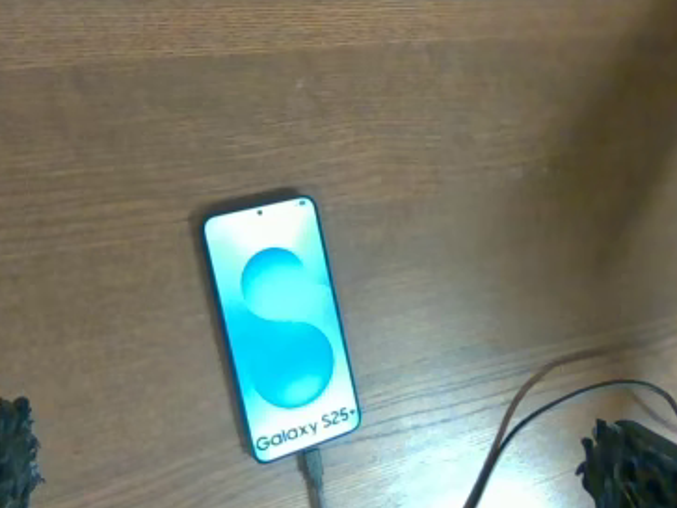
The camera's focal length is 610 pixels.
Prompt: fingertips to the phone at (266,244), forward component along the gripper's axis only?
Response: 264 mm

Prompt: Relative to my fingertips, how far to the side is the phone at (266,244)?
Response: left: 34 mm

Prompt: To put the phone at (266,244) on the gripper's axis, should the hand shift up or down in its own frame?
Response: down

